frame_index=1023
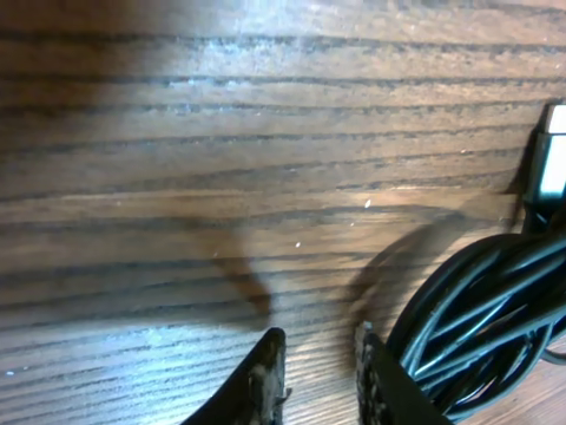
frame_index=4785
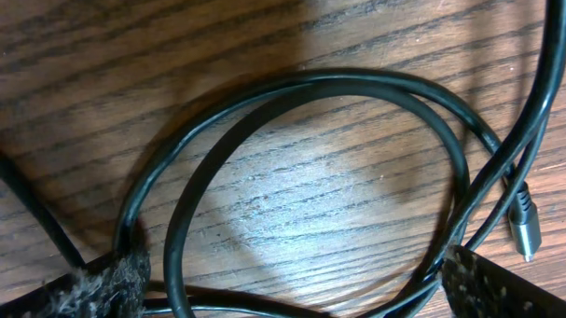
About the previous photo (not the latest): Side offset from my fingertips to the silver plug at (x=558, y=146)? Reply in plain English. Just about 6.7 centimeters right.
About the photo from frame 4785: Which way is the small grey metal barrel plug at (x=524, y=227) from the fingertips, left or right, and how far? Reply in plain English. 8.7 centimeters right.
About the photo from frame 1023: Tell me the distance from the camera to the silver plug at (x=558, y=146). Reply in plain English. Estimated at 10.9 centimeters.
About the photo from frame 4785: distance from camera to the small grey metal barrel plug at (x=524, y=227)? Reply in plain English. It's about 11.5 centimeters away.
